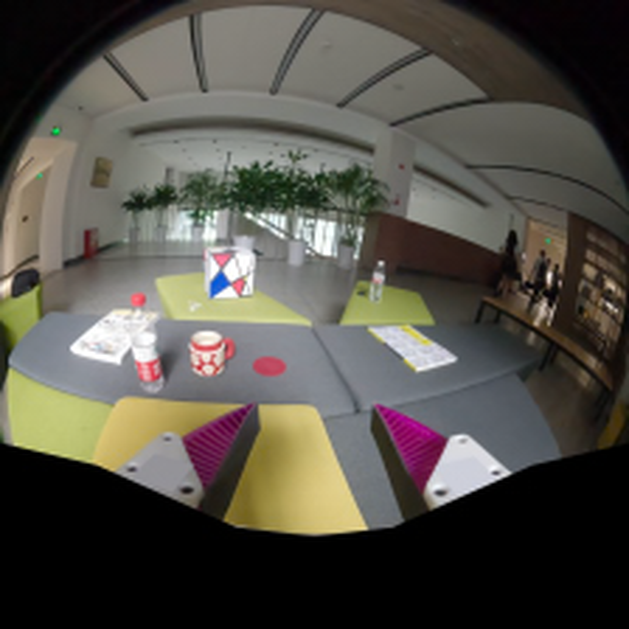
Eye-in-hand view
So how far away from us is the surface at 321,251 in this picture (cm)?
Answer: 542.4 cm
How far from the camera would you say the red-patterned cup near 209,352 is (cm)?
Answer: 53.7 cm
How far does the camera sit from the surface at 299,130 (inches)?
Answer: 176.0 in
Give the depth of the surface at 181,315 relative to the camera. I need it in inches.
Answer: 33.5 in
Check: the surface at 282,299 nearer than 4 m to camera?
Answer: Yes
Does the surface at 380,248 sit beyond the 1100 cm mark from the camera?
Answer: No
